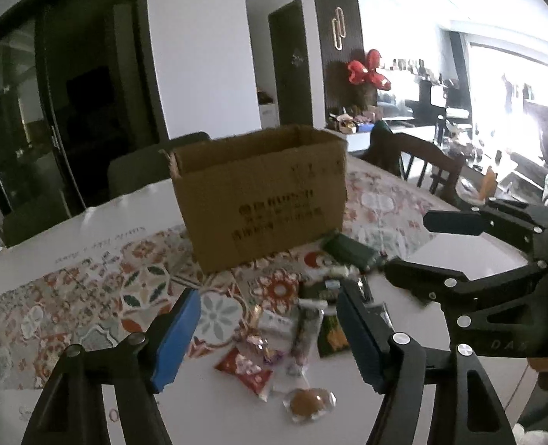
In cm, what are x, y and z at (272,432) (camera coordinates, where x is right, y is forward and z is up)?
(0.0, 14.9, -18.5)

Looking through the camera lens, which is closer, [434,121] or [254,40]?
[434,121]

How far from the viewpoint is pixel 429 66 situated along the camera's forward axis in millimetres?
2630

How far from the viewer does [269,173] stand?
0.277 metres

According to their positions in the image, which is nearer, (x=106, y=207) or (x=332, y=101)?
(x=106, y=207)

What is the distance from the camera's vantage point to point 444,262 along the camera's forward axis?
294mm

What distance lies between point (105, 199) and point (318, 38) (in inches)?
101.25

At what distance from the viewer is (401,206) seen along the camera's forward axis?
1.411ft

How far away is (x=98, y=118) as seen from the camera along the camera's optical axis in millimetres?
1126

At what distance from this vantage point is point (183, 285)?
0.312 metres

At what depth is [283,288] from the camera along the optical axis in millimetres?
297

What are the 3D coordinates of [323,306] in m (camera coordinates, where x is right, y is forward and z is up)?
(0.056, 0.249, -0.093)

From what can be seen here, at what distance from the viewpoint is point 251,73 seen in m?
1.292

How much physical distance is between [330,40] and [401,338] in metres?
2.894

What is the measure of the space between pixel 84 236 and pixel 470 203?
6.833 feet

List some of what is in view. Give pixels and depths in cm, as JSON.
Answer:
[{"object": "white table", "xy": [212, 423], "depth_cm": 15.7}, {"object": "dark green bar", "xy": [352, 251], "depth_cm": 32.6}, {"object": "flower-patterned cloth", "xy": [78, 299], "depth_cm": 28.8}, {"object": "red packet", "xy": [243, 371], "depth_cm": 18.9}, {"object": "open brown cardboard box", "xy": [263, 198], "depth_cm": 29.1}]

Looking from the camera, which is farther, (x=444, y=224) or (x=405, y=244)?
(x=405, y=244)

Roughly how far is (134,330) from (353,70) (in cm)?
292.0
